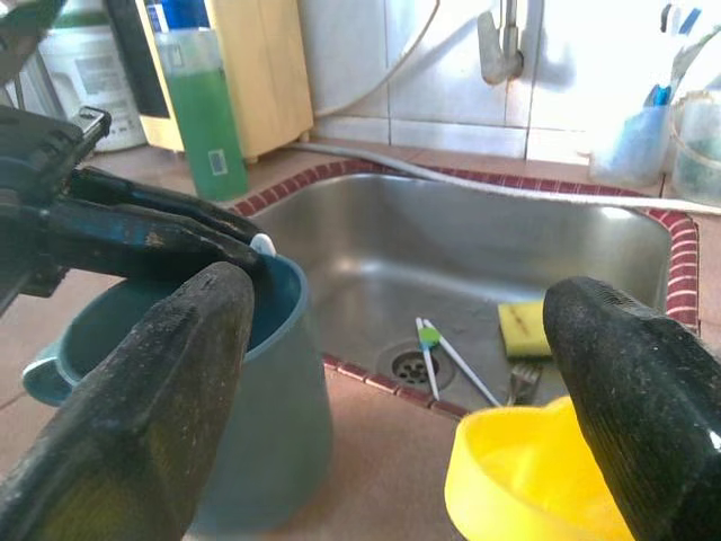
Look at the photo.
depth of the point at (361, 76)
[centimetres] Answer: 62.8 cm
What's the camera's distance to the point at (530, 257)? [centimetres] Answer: 51.6 cm
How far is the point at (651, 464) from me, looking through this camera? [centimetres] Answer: 6.4 cm
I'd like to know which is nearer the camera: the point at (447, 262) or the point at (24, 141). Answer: The point at (24, 141)
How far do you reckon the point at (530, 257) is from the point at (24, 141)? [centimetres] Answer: 47.7 cm
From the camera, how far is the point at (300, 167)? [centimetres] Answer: 59.1 cm
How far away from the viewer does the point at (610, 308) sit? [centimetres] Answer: 7.9 cm
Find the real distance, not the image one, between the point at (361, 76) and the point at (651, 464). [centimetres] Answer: 63.4 cm
